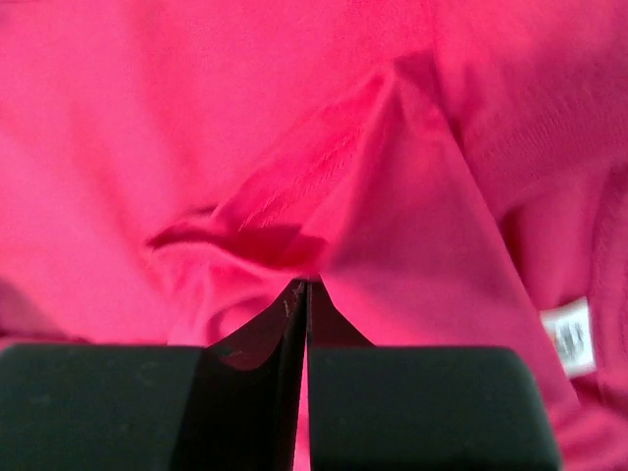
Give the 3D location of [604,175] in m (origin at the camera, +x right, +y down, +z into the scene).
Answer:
(0.081, -0.017, 0.109)

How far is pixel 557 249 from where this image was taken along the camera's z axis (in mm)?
123

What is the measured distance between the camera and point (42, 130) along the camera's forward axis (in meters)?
0.177

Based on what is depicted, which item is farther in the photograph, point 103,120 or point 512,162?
point 103,120

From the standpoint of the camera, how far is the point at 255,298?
0.175m

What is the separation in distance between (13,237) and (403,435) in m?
0.280

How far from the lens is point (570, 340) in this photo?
13.5 cm

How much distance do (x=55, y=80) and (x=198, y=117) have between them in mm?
70

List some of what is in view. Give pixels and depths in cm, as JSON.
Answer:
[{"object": "cloth", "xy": [245, 127], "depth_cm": 14.1}]

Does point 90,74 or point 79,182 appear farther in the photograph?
point 79,182

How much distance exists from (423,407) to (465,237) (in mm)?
107

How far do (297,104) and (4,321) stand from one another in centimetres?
31.0

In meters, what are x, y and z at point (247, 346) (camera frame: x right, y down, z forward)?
(-0.016, 0.024, 0.079)

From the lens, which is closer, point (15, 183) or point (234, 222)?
point (234, 222)

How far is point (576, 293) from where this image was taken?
0.128m

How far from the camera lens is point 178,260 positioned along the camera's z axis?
0.183 metres

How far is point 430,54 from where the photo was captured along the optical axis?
0.109m

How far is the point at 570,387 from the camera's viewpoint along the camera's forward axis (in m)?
0.141
